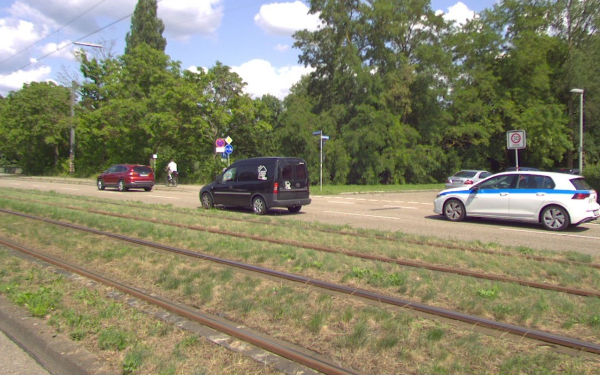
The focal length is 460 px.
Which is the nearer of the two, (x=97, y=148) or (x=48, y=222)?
(x=48, y=222)

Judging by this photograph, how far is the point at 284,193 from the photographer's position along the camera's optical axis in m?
13.3

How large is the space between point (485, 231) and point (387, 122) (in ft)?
92.2

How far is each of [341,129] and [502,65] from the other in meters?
16.6

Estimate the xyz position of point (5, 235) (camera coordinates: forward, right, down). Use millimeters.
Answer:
(8695, -5276, 812)

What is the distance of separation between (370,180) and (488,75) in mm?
15918

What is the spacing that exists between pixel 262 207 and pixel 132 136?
105 feet

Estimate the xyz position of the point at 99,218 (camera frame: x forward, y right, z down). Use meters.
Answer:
(10.82, -4.53, 0.67)

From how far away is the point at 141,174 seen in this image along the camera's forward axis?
2671 centimetres

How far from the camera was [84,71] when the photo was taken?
47980 mm

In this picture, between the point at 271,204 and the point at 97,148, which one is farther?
the point at 97,148

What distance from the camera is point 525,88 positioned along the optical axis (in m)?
41.7

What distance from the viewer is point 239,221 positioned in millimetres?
10219

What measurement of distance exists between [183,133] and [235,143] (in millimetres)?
5760

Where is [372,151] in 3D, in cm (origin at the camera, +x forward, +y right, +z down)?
(3637, 583, -278)

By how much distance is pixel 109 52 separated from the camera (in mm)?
48458

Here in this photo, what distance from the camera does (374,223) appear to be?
11864 mm

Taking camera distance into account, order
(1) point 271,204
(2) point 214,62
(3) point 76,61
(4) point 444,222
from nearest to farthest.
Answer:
(4) point 444,222, (1) point 271,204, (2) point 214,62, (3) point 76,61

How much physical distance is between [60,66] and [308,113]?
2882 centimetres

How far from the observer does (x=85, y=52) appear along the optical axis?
4697cm

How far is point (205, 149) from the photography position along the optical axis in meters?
36.3

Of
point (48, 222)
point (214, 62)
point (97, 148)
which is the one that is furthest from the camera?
point (97, 148)
